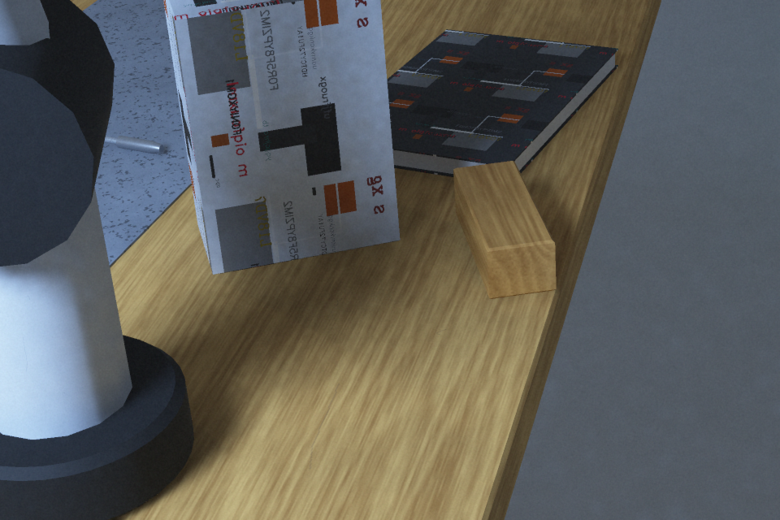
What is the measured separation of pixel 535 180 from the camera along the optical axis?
906 mm

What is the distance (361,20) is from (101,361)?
238 mm

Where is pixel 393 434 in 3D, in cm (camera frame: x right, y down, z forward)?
(0.2, 7.8, 69.8)

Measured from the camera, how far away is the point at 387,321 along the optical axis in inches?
30.80

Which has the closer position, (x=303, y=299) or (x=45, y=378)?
(x=45, y=378)

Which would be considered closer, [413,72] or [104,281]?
[104,281]

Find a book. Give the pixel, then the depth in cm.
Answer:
(488, 98), 98.2 cm

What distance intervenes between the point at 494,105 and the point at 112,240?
257 millimetres

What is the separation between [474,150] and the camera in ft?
3.010

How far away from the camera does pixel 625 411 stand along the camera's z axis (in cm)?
205.0

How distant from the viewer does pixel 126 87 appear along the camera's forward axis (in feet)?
3.523

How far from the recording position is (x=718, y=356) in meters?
2.146

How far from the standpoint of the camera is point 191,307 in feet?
2.654

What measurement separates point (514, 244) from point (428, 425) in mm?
123

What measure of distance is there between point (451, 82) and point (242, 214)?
9.37 inches

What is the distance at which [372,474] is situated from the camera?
673 mm

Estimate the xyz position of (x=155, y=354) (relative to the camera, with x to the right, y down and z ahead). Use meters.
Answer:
(-0.107, 0.043, 0.705)

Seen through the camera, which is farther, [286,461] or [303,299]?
[303,299]
